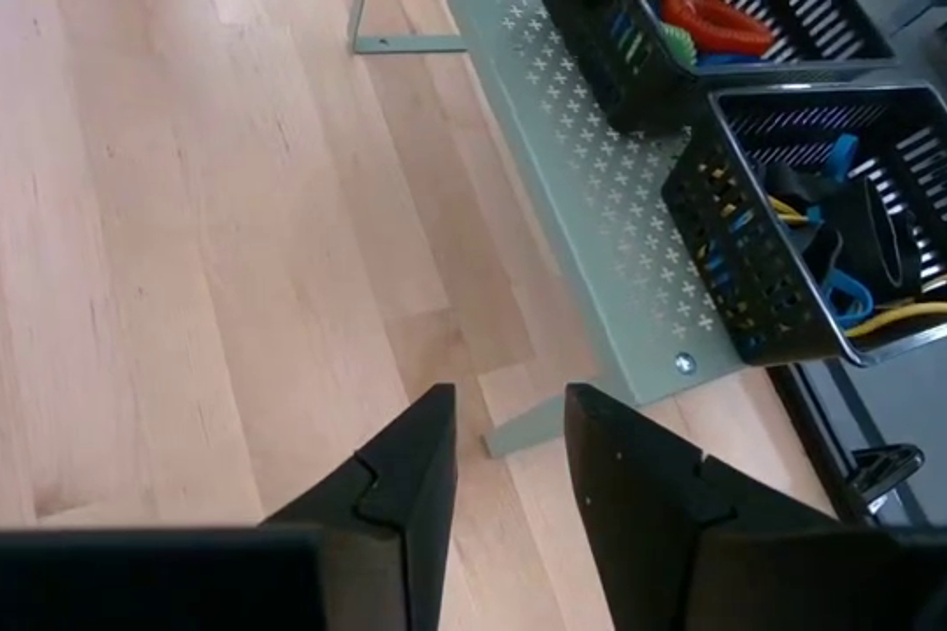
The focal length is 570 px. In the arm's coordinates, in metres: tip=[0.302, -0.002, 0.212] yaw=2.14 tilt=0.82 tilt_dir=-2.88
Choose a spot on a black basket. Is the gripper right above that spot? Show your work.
Black basket: pixel (830, 46)
Spot straight below the gripper: (351, 505)
Gap right in the image ≈ 0.200 m
Gap up in the image ≈ 0.215 m
Image right, in the arm's axes = (cos(yaw), sin(yaw)) = (cos(2.14), sin(2.14)) = (-0.539, 0.842)
Image up, in the arm's axes = (-sin(yaw), cos(yaw)) = (-0.842, -0.539)
Move = gap right · image right + gap up · image up = 0.200 · (-0.539, 0.842) + 0.215 · (-0.842, -0.539) = (-0.289, 0.053) m
Goal = tip + move = (0.302, -0.002) + (-0.289, 0.053) = (0.013, 0.051) m
Length of the move = √((-0.289)² + 0.053²) = 0.294 m
Lined up (within 0.02 m)? 0.294 ≥ 0.02, so no
